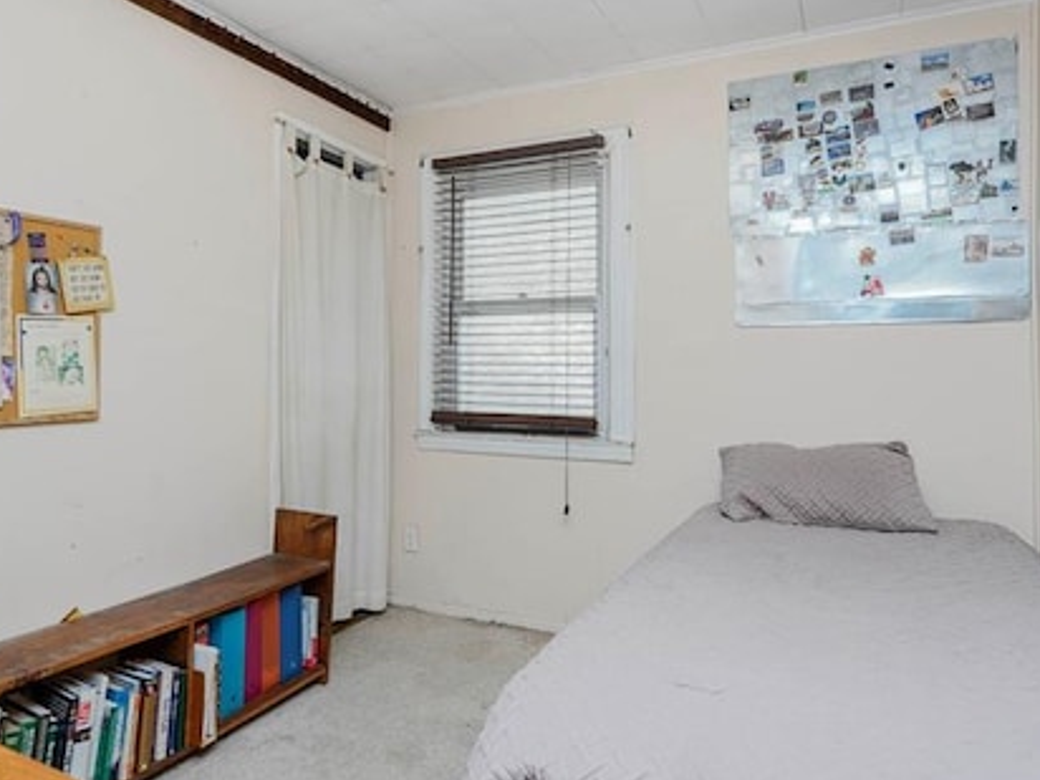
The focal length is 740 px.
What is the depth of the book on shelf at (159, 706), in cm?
208.8
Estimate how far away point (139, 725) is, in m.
2.031
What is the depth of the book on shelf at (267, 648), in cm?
249.4
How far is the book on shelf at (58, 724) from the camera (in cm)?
184.8
